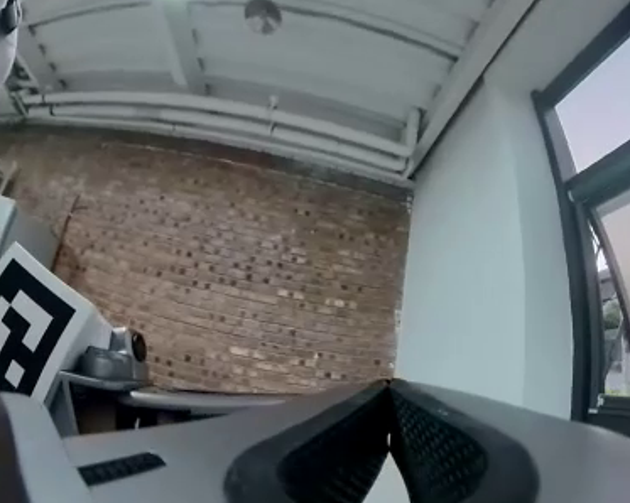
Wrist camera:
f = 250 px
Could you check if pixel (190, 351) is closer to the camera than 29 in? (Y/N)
N.

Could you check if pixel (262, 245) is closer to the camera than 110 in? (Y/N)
Y.

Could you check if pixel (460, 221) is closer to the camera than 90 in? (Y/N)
Y.

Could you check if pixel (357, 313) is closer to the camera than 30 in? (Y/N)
N.

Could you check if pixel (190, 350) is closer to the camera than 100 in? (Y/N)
Y.

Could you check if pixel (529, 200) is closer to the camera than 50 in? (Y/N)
Y.

